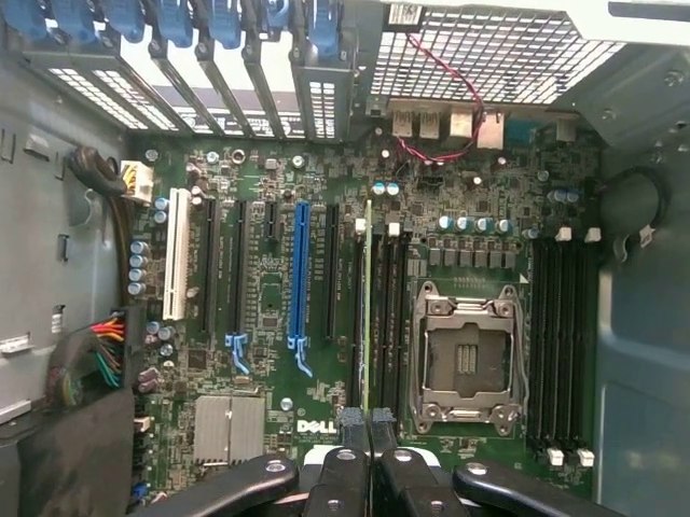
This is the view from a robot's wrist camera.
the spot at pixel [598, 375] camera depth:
29.0 centimeters
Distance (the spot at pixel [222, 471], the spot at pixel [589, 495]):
25.4 centimeters
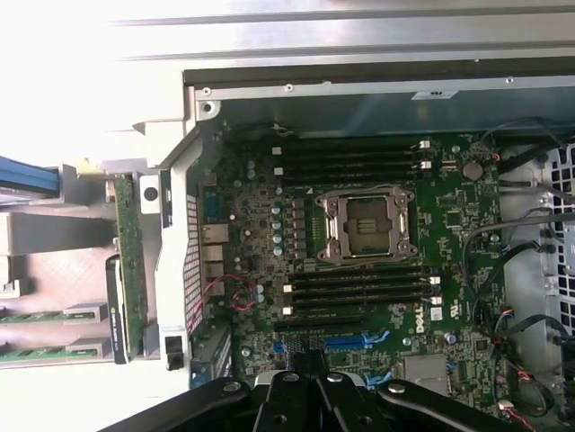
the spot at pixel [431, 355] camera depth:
35.7 centimeters
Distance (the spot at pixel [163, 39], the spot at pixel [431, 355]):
43.8 centimeters
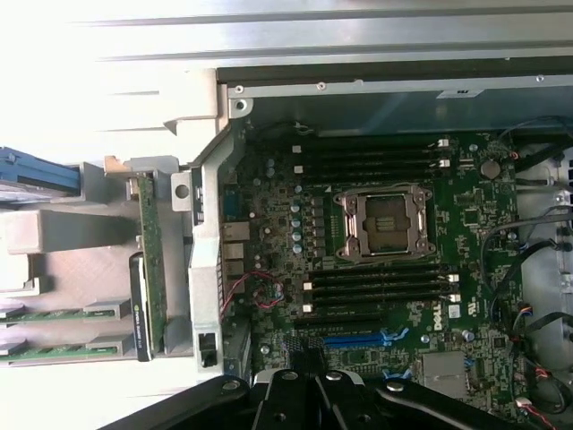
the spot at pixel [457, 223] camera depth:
36.4 centimeters
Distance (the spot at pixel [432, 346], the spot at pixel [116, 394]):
33.4 centimeters
